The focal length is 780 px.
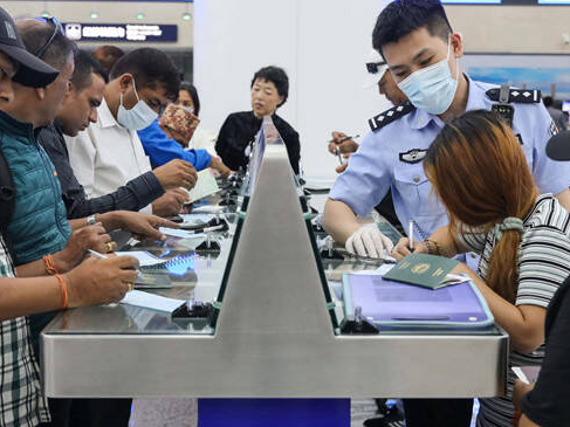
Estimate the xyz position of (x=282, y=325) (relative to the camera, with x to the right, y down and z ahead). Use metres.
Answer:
(0.00, 0.19, 1.33)

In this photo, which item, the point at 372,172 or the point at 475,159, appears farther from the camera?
the point at 372,172

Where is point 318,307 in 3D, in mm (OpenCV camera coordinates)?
(57, 158, 1323)

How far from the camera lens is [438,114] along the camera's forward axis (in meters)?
2.47

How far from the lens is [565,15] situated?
1271 centimetres

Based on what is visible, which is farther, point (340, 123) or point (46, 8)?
point (46, 8)

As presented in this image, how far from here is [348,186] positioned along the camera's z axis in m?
2.50

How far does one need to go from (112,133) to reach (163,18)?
991cm

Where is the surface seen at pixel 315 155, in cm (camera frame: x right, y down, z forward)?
(24, -47, 622)

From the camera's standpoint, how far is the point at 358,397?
136cm

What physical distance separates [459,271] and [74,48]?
1248mm

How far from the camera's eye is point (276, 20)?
6.00 meters

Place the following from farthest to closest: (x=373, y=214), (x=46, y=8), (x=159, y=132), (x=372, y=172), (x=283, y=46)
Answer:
(x=46, y=8) > (x=283, y=46) > (x=159, y=132) > (x=373, y=214) > (x=372, y=172)

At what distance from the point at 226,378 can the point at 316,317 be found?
7.4 inches

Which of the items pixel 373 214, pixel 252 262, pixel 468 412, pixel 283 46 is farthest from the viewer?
pixel 283 46

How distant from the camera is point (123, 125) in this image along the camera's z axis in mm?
3280

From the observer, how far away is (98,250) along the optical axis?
1808mm

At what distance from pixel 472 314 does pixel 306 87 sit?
4867 mm

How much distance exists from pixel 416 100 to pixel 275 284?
4.22 feet

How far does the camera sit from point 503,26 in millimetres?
12789

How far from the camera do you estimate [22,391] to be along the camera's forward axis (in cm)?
158

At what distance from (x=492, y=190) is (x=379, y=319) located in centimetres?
42
